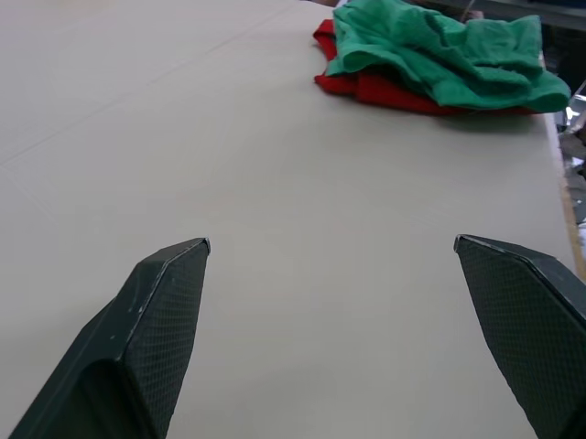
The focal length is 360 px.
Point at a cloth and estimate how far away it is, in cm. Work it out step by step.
Location: (436, 49)
Edge pixels: (336, 43), (542, 67)
Size in the image = √((542 - 336)² + (67 - 43)²) = 207 px
Actual size ≈ 21.9 cm
Distance from the camera = focal length × actual size / size in the image = 360 × 21.9 / 207 = 38.1 cm
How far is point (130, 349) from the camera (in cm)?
5.6
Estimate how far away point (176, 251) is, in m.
0.08
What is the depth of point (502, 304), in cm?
7.8
